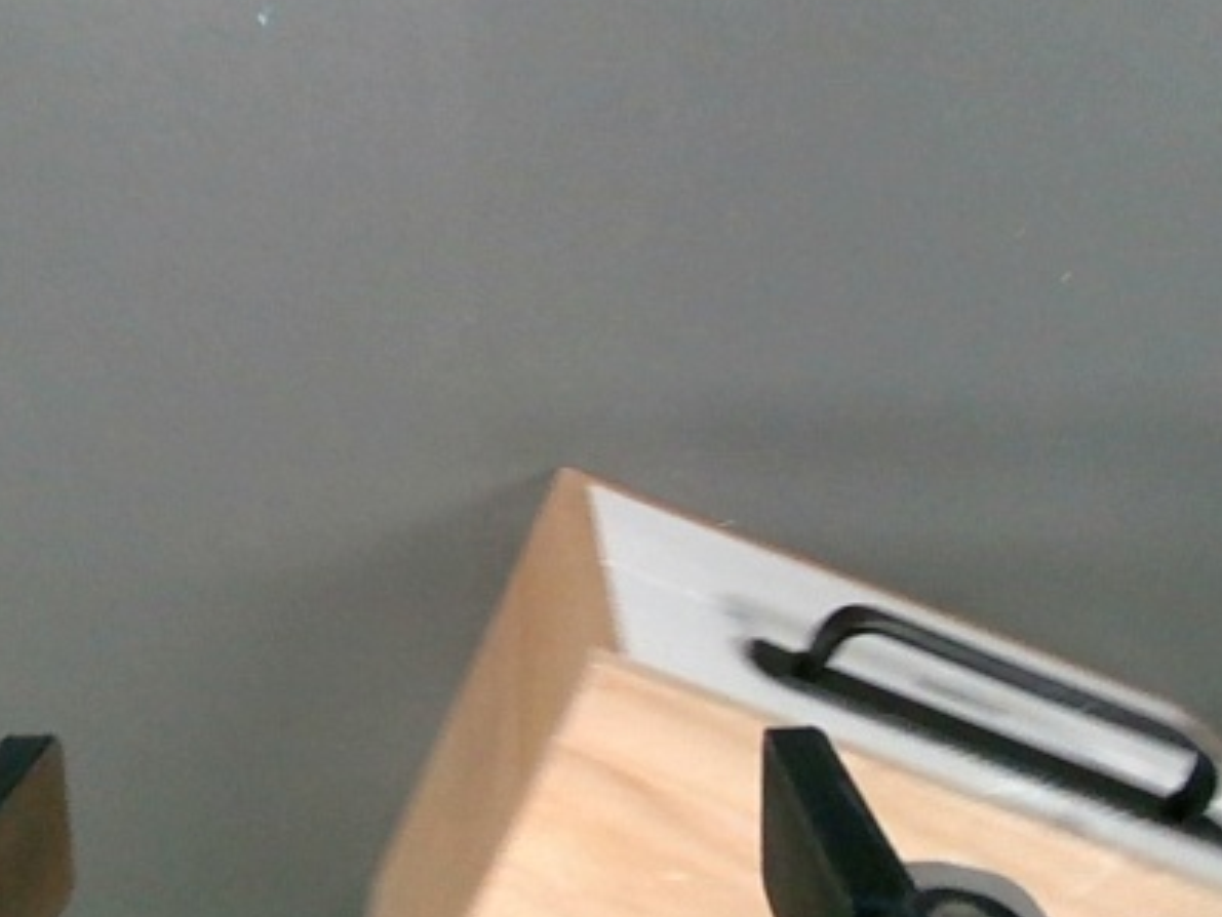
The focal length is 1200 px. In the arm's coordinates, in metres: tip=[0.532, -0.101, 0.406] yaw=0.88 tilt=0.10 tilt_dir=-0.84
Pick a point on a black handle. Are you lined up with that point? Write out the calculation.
Black handle: at (807, 669)
Spot straight below the gripper: (484, 329)
Gap right in the picture ≈ 0.119 m
Gap up in the picture ≈ -0.100 m
Picture right, in the arm's axes = (cos(yaw), sin(yaw)) = (cos(0.88), sin(0.88)) = (0.637, 0.771)
Picture up, in the arm's axes = (-sin(yaw), cos(yaw)) = (-0.771, 0.637)
Move = gap right · picture right + gap up · picture up = 0.119 · (0.637, 0.771) + (-0.100) · (-0.771, 0.637) = (0.153, 0.028) m
Goal = tip + move = (0.532, -0.101) + (0.153, 0.028) = (0.685, -0.073) m
Distance to move = √(0.153² + 0.028²) = 0.156 m
Lined up (within 0.02 m)? 0.156 ≥ 0.02, so no
